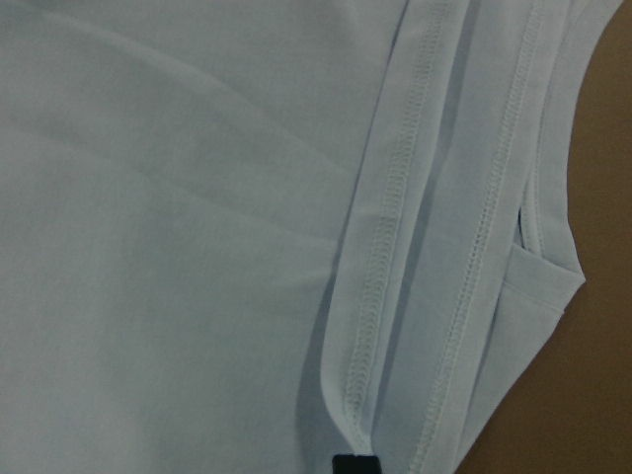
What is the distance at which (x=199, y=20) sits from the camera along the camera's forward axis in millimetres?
207

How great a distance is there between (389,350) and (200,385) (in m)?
0.077

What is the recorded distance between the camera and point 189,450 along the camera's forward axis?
176 millimetres

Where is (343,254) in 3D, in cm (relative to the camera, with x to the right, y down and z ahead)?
(1.1, 0.8, 19.4)

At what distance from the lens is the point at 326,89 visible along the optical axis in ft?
0.680

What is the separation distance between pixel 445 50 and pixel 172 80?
12.7 cm

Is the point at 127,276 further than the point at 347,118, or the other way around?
the point at 347,118

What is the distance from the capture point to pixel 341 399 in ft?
0.581

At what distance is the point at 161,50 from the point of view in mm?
203

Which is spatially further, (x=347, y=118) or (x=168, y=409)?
(x=347, y=118)

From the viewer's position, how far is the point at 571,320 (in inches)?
7.99

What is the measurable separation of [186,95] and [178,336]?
104 millimetres

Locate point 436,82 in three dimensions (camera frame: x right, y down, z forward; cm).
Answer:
(5.6, -7.1, 21.3)

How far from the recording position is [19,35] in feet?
0.649

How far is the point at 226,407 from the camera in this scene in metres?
0.180

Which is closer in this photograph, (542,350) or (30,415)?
(30,415)

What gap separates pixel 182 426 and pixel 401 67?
0.593ft

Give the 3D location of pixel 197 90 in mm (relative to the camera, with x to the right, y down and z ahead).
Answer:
(-53, -64, 202)

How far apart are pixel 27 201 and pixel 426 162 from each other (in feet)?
0.555

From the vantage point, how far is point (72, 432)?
173 millimetres

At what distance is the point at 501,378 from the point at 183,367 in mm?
132
